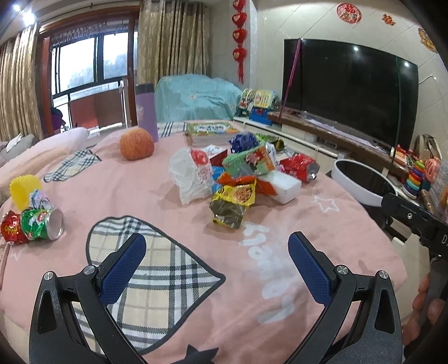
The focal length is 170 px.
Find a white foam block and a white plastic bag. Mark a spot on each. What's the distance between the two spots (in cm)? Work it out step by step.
White foam block: at (283, 187), depth ≈ 25.9 cm
White plastic bag: at (190, 173), depth ≈ 26.5 cm
Offset in the image plane ≈ 14.7 cm
Depth offset = 26.5 - 25.9 = 0.6 cm
Distance = sqrt(offset in the image plane^2 + depth offset^2) = sqrt(14.7^2 + 0.6^2) = 14.7 cm
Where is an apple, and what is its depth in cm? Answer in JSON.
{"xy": [137, 144], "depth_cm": 39.4}
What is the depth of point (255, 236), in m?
0.214
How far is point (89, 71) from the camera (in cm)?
225.8
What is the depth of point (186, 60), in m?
2.090
